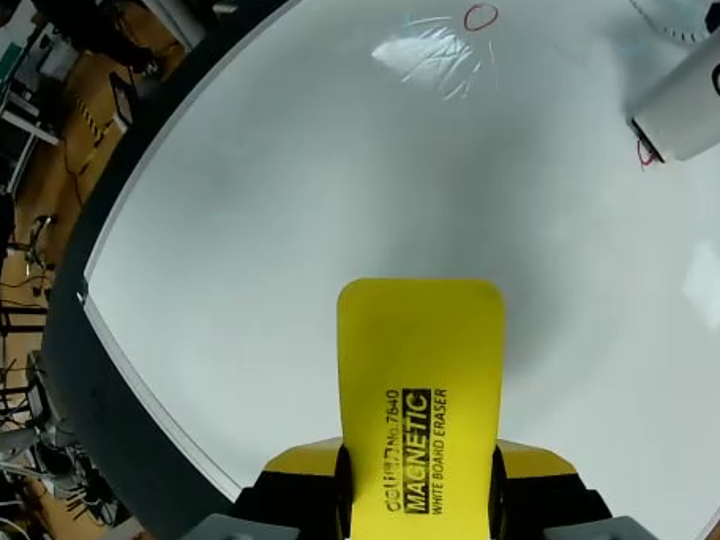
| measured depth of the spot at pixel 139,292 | 21.3 centimetres |
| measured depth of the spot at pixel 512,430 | 14.8 centimetres |
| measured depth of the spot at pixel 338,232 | 18.3 centimetres |
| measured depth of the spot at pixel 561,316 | 15.1 centimetres |
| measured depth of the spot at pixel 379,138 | 18.7 centimetres |
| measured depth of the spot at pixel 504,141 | 17.1 centimetres |
